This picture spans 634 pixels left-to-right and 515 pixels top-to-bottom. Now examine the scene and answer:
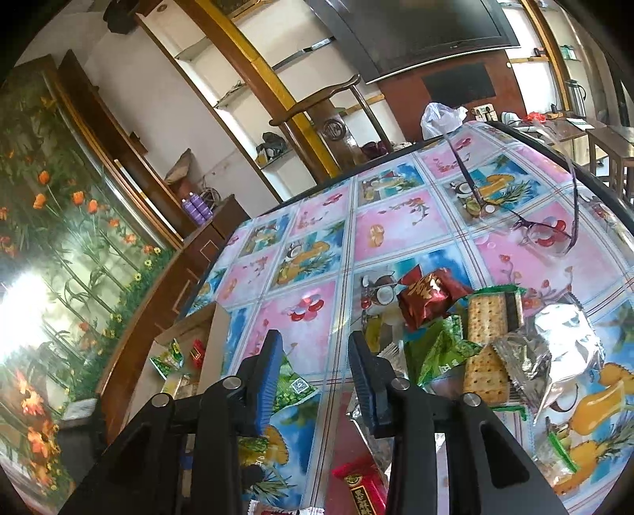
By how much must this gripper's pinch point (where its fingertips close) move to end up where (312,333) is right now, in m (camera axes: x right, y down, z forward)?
(-0.002, 0.030, 0.133)

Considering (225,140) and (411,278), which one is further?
(225,140)

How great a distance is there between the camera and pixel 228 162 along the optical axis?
1.544 m

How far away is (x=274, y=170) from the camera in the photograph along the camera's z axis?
1482 millimetres

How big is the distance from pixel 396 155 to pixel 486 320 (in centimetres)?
47.1

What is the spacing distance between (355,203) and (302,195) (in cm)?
22.9

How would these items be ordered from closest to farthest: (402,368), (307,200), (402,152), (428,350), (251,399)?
(251,399) → (428,350) → (402,368) → (402,152) → (307,200)

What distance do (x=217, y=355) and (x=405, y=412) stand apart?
0.987ft

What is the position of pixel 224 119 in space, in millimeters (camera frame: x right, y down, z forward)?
(-526, -913, 1161)

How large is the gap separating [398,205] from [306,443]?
0.335 metres

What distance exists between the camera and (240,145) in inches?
49.50

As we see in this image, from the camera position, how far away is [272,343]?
4.17 inches

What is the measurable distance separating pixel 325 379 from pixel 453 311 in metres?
0.131

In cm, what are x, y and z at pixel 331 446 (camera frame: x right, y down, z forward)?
(1.5, 13.8, 15.9)

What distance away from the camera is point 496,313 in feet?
0.465

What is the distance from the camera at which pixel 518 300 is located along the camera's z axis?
134 mm

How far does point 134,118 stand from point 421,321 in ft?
7.457

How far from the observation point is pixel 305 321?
0.928ft

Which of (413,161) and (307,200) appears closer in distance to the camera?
(413,161)

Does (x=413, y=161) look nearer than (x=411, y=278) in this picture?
No

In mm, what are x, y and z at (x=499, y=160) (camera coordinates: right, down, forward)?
(283, -171, 257)

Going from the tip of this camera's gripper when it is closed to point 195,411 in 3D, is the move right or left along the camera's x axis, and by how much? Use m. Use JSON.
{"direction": "left", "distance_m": 0.040}

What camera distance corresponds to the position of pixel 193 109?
4.132 feet

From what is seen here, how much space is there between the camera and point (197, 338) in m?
0.383

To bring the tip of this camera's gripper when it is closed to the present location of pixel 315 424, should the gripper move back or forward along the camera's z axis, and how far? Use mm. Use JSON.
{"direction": "forward", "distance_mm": 52}

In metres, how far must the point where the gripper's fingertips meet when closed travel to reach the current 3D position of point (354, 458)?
0.107

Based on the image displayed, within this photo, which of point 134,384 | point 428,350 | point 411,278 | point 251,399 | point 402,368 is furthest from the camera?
point 134,384
